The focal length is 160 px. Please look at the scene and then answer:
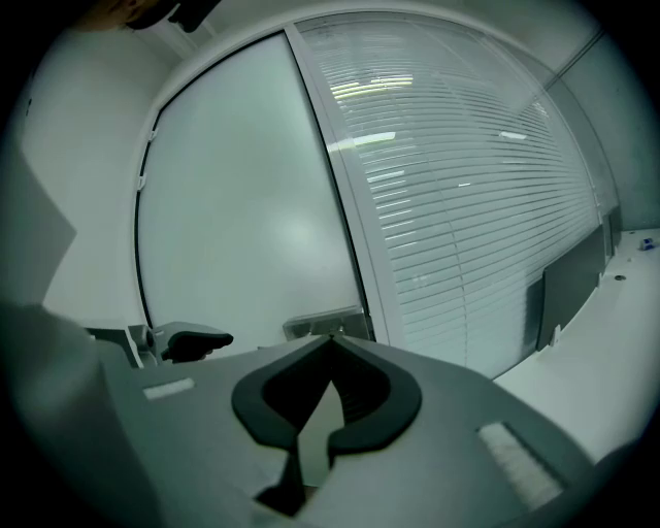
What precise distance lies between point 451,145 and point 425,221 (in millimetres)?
207

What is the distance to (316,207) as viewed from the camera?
0.309m

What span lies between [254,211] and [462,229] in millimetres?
454

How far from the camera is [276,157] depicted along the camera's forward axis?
0.318 m

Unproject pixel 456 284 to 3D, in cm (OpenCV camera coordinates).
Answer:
(25.4, 4.7, 26.5)

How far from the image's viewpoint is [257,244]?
32.8cm

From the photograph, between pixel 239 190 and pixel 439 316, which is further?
pixel 239 190

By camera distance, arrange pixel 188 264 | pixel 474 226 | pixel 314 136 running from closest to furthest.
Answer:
pixel 474 226
pixel 314 136
pixel 188 264

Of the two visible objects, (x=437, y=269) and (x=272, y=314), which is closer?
(x=437, y=269)

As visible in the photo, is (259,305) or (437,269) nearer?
(437,269)

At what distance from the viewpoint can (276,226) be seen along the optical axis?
321mm

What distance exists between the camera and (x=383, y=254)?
0.265 metres

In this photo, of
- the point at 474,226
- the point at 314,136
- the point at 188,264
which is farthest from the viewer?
the point at 188,264

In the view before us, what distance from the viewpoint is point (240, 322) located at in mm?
340

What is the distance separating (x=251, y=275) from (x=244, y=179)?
236 millimetres

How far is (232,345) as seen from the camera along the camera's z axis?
34.6 cm

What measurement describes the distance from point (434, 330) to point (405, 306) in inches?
3.55

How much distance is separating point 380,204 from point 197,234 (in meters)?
0.474

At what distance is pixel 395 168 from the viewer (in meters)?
0.273

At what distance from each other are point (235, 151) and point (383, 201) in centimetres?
40.9

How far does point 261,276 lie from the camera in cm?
32.9

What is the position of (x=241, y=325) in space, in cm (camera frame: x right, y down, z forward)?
(-22.1, 16.0, 34.0)

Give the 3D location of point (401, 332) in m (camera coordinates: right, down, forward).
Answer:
(0.131, 0.133, 0.260)
